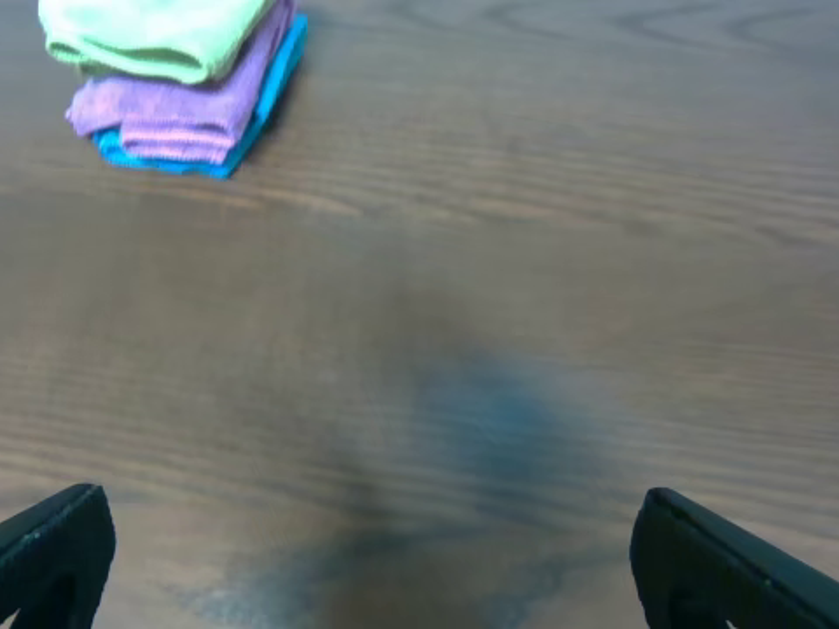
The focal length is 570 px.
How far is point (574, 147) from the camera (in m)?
0.386
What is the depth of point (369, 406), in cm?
27.6
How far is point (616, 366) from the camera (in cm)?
28.9
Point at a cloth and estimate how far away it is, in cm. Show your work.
Pixel: (172, 41)
Edge pixels: (46, 41), (242, 41)
Apparent span = 242 - 46 = 196 px
Actual span ~ 11.7 cm
Distance from the camera = focal length * actual span / apparent span = 570 * 11.7 / 196 = 34.0 cm
